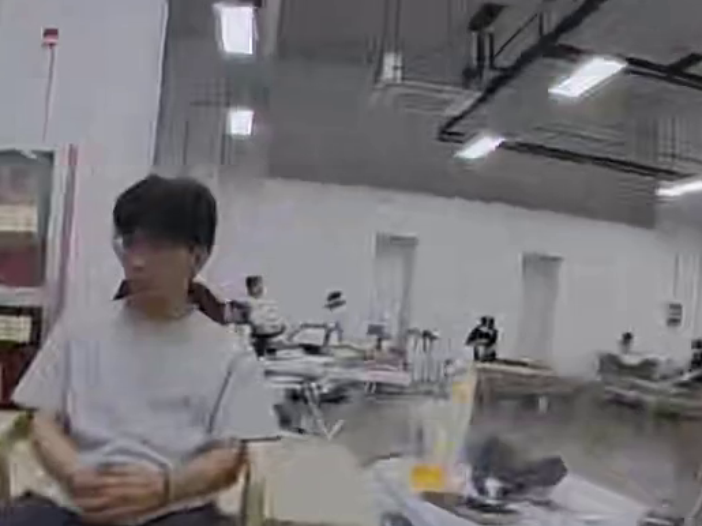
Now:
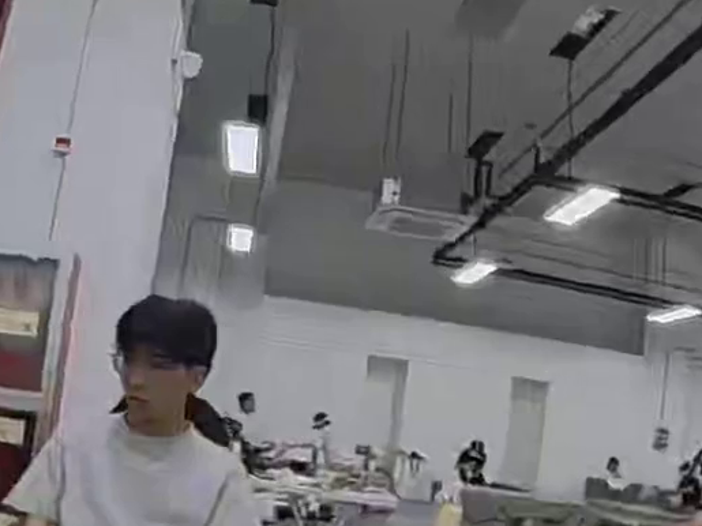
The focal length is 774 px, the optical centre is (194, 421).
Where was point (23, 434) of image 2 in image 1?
[30, 330]
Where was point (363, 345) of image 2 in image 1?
[371, 223]
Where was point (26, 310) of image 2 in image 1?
[25, 205]
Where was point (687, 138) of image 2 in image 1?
[693, 8]
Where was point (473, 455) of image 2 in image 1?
[485, 332]
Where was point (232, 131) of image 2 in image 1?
[225, 12]
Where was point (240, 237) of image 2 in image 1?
[241, 120]
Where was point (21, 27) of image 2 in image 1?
out of view
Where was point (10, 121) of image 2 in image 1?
out of view
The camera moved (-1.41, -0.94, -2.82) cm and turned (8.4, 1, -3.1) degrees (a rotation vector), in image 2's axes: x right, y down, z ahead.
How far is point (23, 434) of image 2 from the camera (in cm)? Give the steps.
In image 1: (30, 330)
Lens distortion: small
Without the rotation = (30, 330) rotated by (-8.4, -1, 3.1) degrees = (19, 435)
Disparity in x = 19 - 23 = -4 px, too small to triangulate
Depth by eye ≈ 390.3 cm
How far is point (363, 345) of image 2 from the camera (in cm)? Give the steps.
In image 1: (371, 223)
Lens distortion: too large to triangulate
Depth by eye ≈ 932.4 cm
